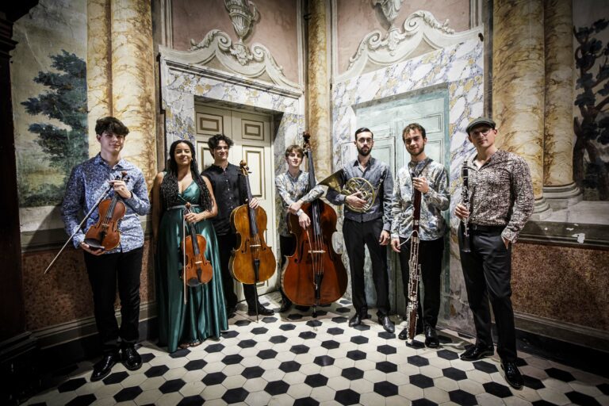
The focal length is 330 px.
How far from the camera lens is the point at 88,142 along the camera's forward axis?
2.74 meters

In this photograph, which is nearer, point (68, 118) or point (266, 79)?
point (68, 118)

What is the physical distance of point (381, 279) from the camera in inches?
126

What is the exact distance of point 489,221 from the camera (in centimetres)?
231

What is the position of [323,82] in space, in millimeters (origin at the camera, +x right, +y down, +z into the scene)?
(244, -1512, 4211)

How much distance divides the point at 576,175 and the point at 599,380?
1.42m

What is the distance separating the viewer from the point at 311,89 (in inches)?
169

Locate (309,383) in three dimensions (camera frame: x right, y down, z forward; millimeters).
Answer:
(36, 1247, 2312)

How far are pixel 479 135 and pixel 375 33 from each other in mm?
2019

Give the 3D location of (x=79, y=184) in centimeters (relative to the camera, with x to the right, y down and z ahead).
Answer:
(-164, -14, 245)

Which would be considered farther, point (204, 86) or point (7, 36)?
point (204, 86)

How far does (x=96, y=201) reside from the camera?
8.00ft

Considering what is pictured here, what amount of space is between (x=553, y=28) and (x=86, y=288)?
13.8 ft

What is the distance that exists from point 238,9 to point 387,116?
204 centimetres

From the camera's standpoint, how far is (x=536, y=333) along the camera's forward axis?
266cm

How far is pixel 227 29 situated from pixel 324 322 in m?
3.30

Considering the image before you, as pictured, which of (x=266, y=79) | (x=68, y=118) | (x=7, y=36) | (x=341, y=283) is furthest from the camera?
(x=266, y=79)

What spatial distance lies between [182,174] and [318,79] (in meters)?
2.21

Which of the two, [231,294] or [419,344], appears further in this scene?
[231,294]

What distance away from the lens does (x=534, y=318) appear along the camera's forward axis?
2.68m

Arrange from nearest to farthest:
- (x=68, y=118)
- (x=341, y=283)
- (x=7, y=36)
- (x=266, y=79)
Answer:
(x=7, y=36) → (x=68, y=118) → (x=341, y=283) → (x=266, y=79)

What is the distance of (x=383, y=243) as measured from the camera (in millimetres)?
3117

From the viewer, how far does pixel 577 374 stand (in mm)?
2340
